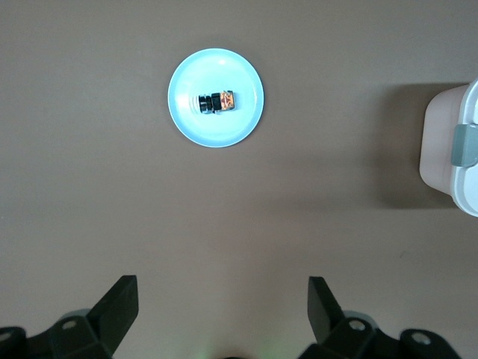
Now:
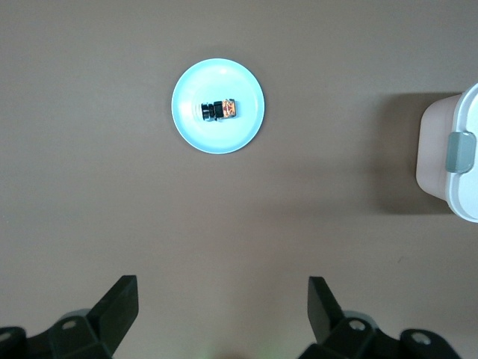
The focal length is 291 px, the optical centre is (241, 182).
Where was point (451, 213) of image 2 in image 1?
[455, 207]
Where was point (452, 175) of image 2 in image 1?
[457, 169]
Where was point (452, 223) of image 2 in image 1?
[457, 217]
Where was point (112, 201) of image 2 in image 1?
[108, 196]
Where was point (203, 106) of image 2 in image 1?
[200, 98]
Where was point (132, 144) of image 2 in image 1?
[128, 138]
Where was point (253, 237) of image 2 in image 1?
[253, 232]
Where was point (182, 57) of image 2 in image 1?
[178, 48]
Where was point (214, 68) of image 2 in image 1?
[212, 58]
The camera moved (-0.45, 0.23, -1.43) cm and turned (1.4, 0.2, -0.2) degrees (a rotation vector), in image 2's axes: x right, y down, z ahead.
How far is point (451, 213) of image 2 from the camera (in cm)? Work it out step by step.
Match in image 1: (455, 207)
Lens distortion: small
Corrected for the turn = (455, 207) rotated by (-1.4, -0.2, 0.2) degrees = (454, 215)
Parallax in x = 454 − 451 = 3 px, too small to triangulate
Depth ≈ 63.7 cm
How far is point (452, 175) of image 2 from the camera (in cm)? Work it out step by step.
Match in image 1: (457, 169)
Lens distortion: small
Corrected for the turn = (457, 169) rotated by (-1.4, -0.2, 0.2) degrees = (455, 177)
Parallax in x = 455 − 452 = 3 px, too small to triangulate
Depth ≈ 47.0 cm
